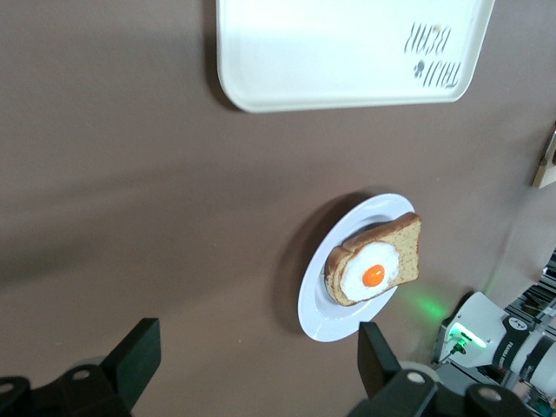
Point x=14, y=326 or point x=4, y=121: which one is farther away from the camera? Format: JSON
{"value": "point x=14, y=326"}
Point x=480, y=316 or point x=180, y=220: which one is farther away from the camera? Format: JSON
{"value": "point x=480, y=316"}
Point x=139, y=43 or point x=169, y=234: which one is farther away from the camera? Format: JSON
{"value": "point x=169, y=234"}
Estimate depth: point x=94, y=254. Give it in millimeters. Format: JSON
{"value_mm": 261}
